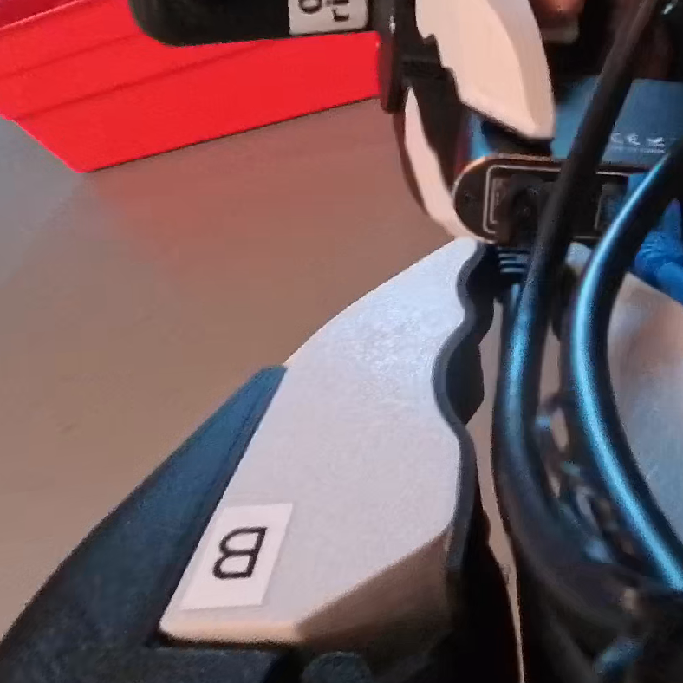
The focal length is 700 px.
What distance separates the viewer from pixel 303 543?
0.248 ft

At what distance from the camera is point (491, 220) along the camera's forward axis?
14.1 cm

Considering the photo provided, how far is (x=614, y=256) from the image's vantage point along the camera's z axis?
89 millimetres

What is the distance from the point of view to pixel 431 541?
2.84 inches

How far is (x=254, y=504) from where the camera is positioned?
81 millimetres

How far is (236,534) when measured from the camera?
0.078 meters
